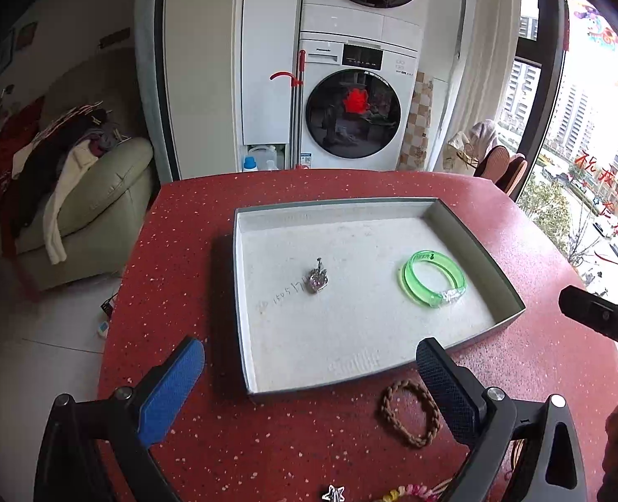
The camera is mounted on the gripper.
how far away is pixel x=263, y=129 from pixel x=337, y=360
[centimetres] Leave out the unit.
123.8
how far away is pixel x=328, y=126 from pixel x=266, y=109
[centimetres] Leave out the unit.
31.9
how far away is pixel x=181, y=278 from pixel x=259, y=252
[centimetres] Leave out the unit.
9.3
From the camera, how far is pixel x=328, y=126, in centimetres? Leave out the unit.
116.7
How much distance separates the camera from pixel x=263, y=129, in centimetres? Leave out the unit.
117.9
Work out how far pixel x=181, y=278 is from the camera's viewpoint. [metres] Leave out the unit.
0.255
